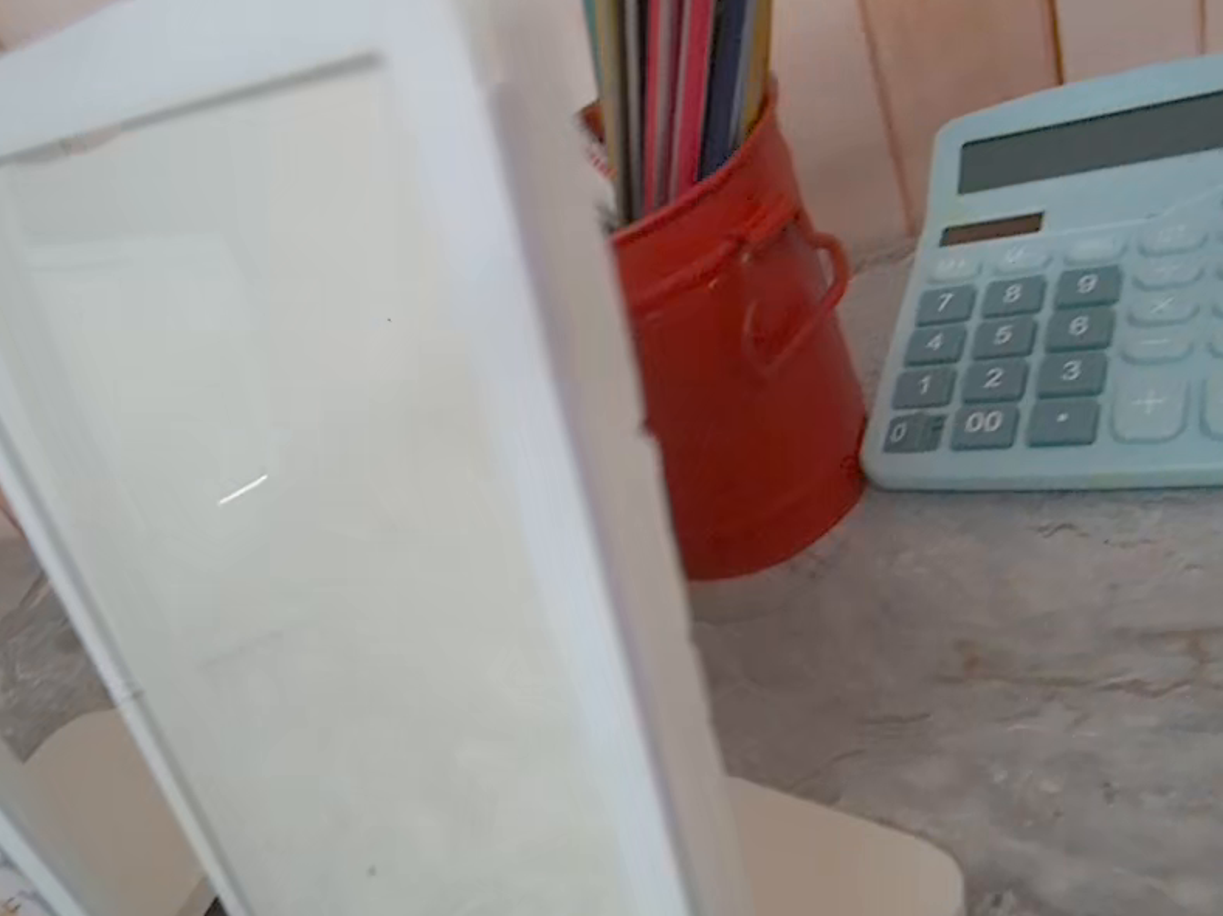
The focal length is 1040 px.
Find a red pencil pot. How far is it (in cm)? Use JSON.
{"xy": [733, 276], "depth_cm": 27.7}
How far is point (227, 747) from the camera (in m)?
0.213
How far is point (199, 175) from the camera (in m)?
0.128
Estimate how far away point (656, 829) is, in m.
0.123
